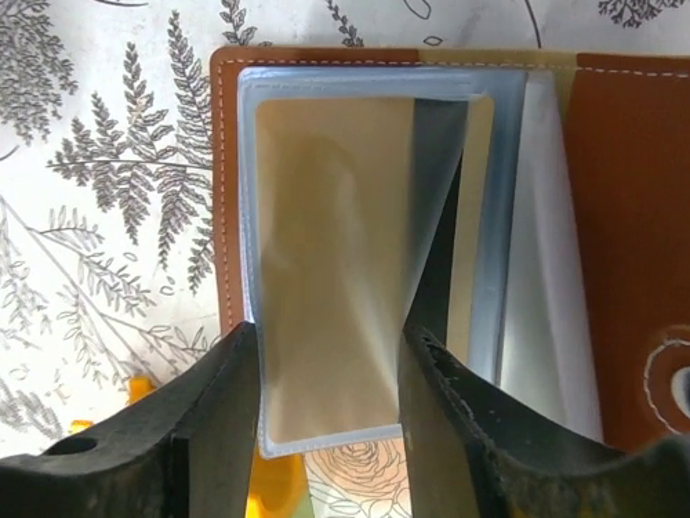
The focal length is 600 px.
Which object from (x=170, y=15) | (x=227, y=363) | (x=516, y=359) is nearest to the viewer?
(x=227, y=363)

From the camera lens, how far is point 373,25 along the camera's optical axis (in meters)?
0.147

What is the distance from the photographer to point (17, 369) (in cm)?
23.5

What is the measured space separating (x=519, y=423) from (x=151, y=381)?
0.526 ft

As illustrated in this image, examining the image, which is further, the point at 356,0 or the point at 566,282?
the point at 356,0

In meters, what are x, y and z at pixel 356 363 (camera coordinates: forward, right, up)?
(0.144, 0.003, -0.025)

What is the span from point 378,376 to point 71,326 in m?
0.130

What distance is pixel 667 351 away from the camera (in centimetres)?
10.7

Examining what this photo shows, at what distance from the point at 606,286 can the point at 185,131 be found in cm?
12.1

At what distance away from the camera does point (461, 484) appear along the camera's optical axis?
7.0 centimetres

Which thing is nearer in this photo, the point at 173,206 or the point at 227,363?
the point at 227,363

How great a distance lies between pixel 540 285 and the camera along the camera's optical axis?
0.125m

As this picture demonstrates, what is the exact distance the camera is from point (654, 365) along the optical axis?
11.0 cm

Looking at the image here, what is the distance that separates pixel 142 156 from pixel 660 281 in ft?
0.475

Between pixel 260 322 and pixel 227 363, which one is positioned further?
pixel 260 322

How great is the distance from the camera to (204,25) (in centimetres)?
16.2

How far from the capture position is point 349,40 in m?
0.150

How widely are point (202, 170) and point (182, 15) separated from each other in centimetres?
4.3

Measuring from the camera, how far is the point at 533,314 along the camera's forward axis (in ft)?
0.418

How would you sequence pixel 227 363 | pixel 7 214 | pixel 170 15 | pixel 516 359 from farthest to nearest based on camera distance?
1. pixel 7 214
2. pixel 170 15
3. pixel 516 359
4. pixel 227 363

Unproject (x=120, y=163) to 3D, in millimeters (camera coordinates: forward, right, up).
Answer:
(186, -71, 30)

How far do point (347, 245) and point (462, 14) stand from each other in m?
0.061

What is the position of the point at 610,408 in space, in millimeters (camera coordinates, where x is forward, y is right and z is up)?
(124, 55, -31)
